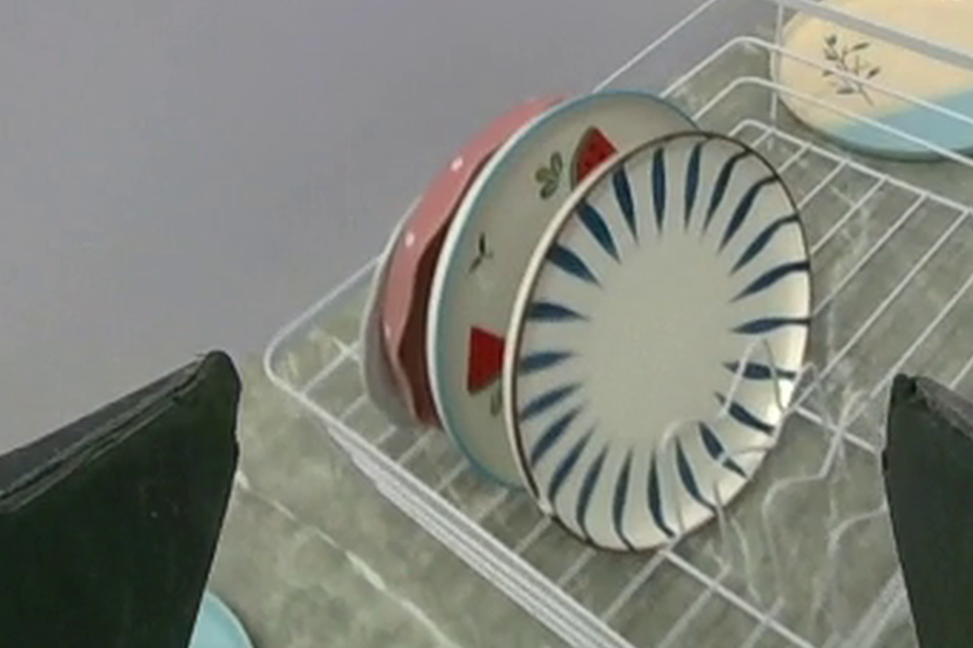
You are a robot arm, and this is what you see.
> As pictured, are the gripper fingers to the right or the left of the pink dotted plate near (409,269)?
right
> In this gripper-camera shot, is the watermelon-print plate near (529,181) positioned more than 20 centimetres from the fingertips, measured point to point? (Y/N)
Y
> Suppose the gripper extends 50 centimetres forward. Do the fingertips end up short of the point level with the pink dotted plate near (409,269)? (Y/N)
N
